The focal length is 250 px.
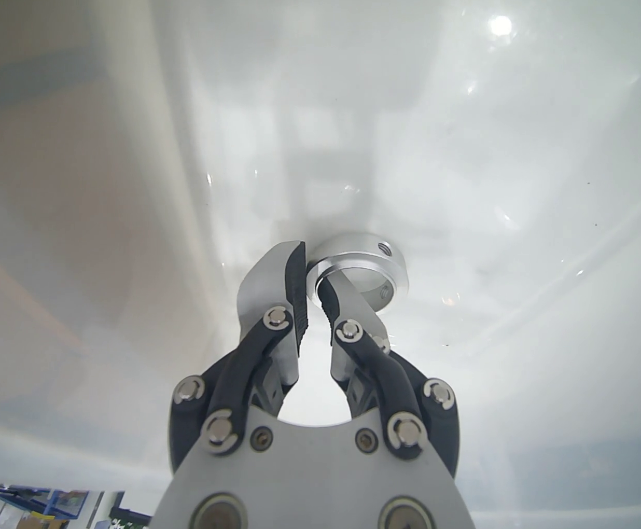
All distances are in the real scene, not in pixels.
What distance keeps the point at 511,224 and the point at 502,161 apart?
31 mm

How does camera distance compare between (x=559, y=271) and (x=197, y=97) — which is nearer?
(x=197, y=97)

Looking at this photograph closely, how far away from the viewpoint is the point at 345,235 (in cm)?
11.4

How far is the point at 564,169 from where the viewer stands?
83 mm

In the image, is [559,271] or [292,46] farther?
[559,271]

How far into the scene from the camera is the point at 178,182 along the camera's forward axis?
0.10 m

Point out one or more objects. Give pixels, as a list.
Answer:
- silver metal ring (374, 259)

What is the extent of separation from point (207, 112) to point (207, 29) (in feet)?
0.08

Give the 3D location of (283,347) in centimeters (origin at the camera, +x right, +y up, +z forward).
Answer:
(-1.3, -2.9, 8.5)

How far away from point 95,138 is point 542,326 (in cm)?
24.1

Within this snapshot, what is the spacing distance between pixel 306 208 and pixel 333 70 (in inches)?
1.93

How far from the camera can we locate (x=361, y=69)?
2.78 inches

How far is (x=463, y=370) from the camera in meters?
0.20

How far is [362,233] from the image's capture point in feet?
0.37

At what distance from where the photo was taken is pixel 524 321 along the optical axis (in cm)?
14.8

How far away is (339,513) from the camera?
0.149 feet

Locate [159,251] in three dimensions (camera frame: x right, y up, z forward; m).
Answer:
(-0.079, 0.007, 0.118)
